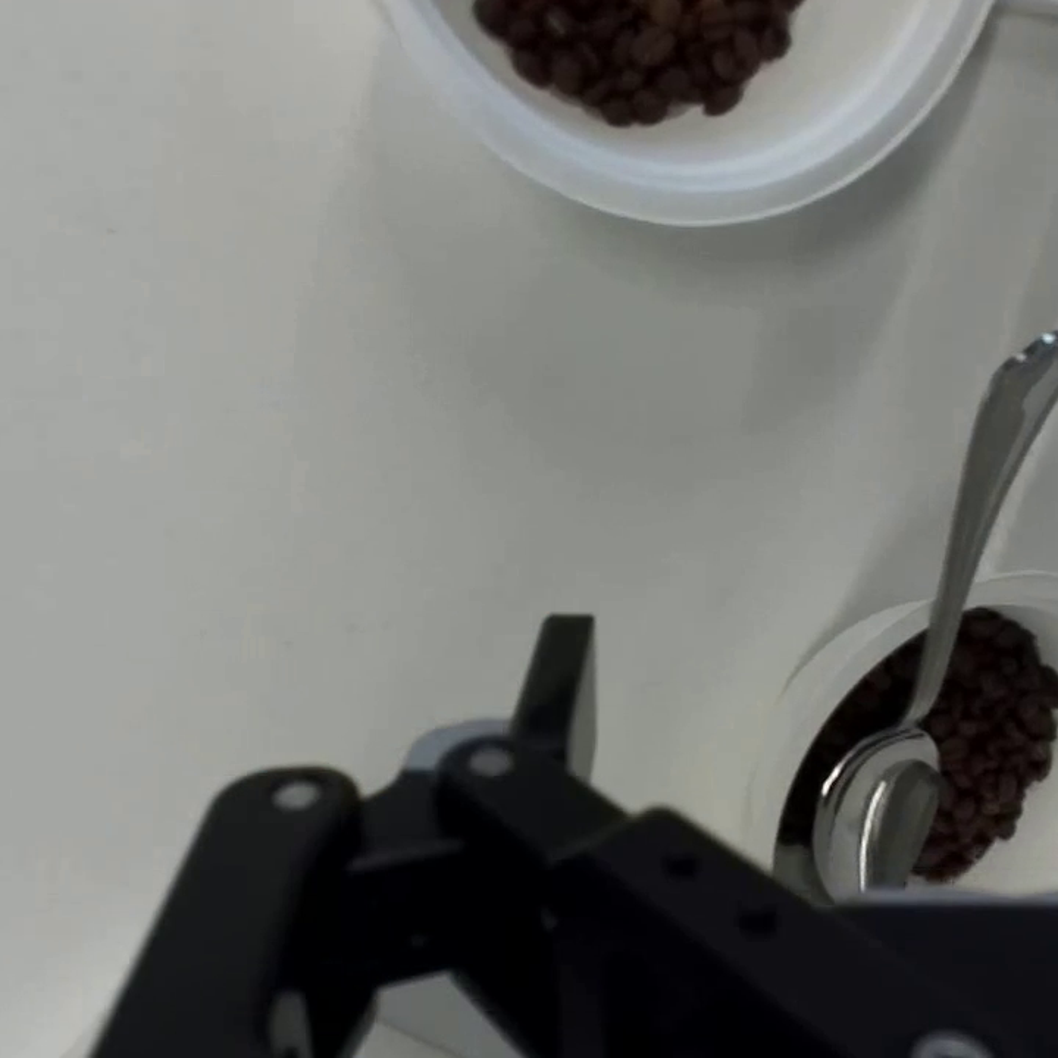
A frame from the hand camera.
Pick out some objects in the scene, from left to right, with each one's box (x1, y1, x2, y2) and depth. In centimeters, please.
- white plastic bowl: [378, 0, 995, 226]; 25.3 cm
- brown coffee bean: [551, 51, 586, 97]; 25.4 cm

